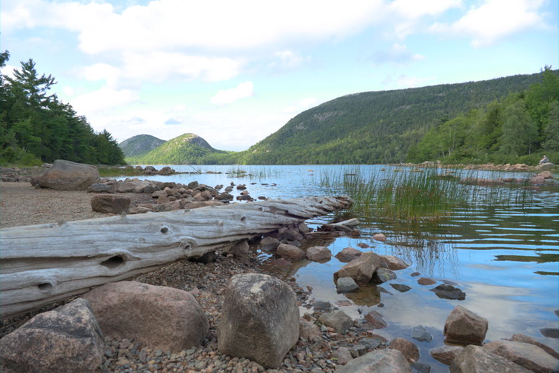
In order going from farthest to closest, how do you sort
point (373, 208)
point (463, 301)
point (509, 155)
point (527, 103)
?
point (527, 103) → point (509, 155) → point (373, 208) → point (463, 301)

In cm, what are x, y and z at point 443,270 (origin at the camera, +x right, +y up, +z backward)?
(258, -131, -464)

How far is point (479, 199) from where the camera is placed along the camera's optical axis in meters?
11.2

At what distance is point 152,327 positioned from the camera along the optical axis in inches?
97.3

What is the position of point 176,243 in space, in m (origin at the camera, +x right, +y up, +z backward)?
(-1.36, -0.75, -3.92)

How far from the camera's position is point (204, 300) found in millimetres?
3316

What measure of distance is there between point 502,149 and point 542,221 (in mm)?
42166

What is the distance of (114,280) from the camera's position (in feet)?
10.6

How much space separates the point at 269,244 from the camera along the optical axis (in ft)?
19.8

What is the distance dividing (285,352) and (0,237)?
8.78 feet

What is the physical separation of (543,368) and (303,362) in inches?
68.3

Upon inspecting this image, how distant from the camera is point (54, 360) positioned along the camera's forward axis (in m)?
1.90

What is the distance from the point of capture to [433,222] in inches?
314

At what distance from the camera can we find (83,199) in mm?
10078

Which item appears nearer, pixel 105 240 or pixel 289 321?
pixel 289 321

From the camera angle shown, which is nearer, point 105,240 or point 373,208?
point 105,240

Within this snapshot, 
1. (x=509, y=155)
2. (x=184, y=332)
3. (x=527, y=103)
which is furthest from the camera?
(x=527, y=103)

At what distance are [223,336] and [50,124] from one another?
44375 mm

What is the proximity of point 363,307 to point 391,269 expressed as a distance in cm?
141

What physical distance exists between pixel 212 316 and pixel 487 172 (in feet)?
95.9

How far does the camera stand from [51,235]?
288 centimetres

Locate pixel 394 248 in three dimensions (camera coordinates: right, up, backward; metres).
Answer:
(2.27, -1.23, -5.83)
